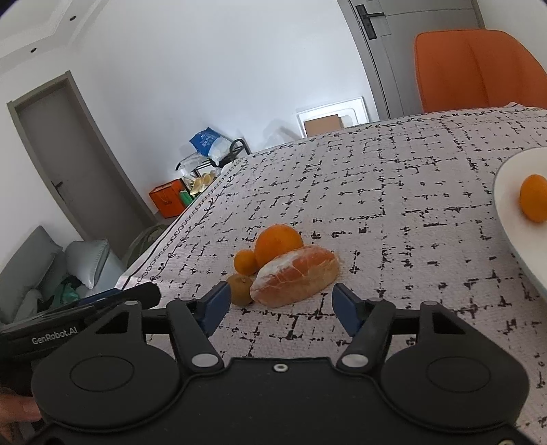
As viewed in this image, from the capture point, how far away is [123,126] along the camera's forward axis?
2090mm

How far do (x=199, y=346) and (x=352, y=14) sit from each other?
166.8cm

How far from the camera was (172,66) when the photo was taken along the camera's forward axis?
158.5 centimetres

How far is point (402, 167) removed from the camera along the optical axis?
266 mm

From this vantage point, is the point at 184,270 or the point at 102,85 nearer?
the point at 184,270

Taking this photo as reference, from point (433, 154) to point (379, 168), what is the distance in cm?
7.5

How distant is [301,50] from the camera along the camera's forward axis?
1.321m

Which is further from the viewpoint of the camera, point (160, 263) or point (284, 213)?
point (160, 263)

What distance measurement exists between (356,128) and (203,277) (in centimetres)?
36.8

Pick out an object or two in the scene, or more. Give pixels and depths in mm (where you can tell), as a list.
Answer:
- brownish-green fruit [241, 289]: 198 mm
- white plate [509, 212]
- patterned tablecloth [393, 212]: 218 mm
- small orange [533, 202]

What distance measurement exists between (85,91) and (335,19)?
8.456ft

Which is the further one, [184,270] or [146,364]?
[184,270]

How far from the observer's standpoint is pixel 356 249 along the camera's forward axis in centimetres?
20.6

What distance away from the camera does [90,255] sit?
1257mm

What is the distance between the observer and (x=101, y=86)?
5.958 feet

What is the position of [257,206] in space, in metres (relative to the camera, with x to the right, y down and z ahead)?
(-0.030, -0.026, 0.330)

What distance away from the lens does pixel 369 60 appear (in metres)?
1.231

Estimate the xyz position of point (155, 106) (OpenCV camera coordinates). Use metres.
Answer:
(-1.096, -1.047, 1.861)
